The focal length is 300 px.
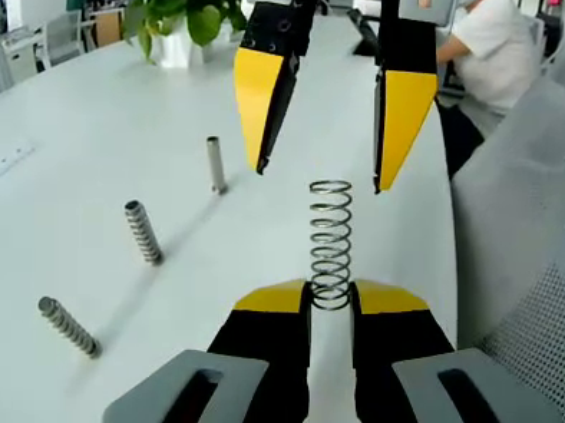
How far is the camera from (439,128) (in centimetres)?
40.5

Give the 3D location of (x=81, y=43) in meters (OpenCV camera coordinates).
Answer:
(-2.124, -1.513, 2.227)

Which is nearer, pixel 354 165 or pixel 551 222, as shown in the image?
pixel 551 222

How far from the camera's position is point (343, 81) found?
0.56 m

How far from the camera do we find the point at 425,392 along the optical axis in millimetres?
50

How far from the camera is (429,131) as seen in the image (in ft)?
1.31

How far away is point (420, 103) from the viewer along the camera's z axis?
3.83 inches

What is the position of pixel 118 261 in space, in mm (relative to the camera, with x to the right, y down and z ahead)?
(-138, 48, 228)

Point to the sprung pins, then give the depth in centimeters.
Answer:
[145, 231], 20.9 centimeters

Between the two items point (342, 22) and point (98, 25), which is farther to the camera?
point (98, 25)

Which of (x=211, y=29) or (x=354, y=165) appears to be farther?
(x=211, y=29)

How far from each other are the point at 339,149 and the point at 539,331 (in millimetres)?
293

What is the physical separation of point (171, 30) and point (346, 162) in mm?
516

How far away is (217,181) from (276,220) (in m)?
0.07

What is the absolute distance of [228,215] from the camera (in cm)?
27.3

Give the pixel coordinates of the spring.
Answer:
[331,231]

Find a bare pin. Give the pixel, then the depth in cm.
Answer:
(217, 164), 27.5 cm

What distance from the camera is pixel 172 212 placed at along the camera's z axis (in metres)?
0.28

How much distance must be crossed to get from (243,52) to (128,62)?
0.81 m

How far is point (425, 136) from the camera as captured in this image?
38.4 centimetres
